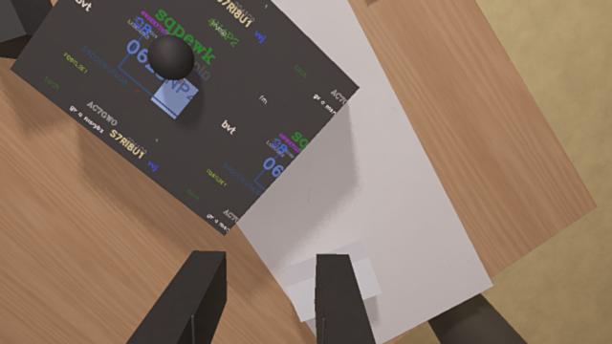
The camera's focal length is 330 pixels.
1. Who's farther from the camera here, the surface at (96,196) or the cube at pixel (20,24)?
surface at (96,196)
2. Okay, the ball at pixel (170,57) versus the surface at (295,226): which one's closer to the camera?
ball at pixel (170,57)
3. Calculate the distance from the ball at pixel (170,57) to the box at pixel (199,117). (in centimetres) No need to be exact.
5
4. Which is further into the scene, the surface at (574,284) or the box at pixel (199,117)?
surface at (574,284)
